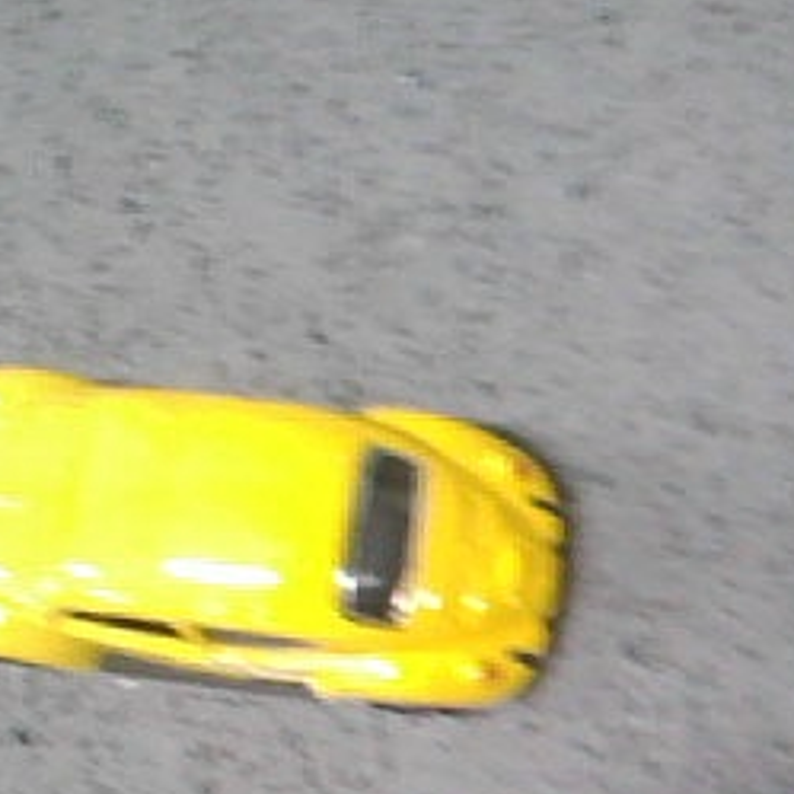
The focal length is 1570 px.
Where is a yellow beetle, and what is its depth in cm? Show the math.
Pixel: (106, 524)
Edges: (221, 678), (253, 400)
Span in the image = sqrt((253 - 221)^2 + (678 - 400)^2) = 280 px
Actual span: about 4.4 cm
Distance from the camera = focal length * actual span / span in the image = 1570 * 4.4 / 280 = 24.7 cm
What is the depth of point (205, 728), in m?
0.265
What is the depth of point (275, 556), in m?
0.232
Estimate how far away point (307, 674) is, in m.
0.242
